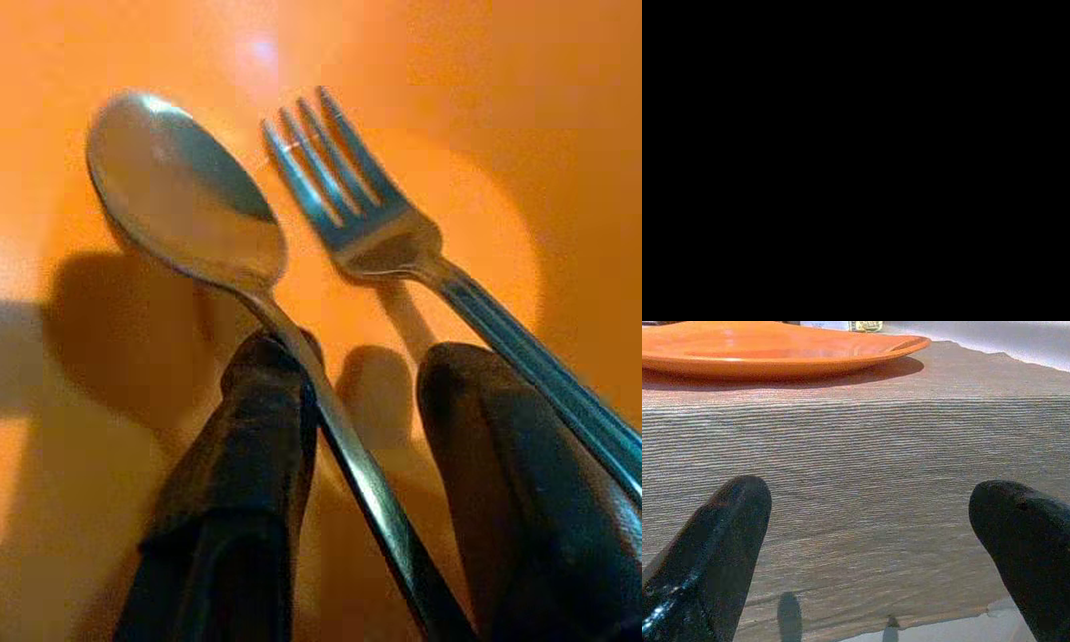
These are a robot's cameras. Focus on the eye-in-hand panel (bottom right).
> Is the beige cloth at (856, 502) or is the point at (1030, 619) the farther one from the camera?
The beige cloth at (856, 502) is the farther one.
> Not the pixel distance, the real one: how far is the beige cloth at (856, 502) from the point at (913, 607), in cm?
Estimated: 13.6 cm.
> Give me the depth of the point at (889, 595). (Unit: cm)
The depth is 25.3 cm.
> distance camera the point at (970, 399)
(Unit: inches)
6.8 in from the camera.
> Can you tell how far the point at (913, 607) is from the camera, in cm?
Somewhere near 27.3 cm.
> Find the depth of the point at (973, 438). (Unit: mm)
About 183 mm from the camera.
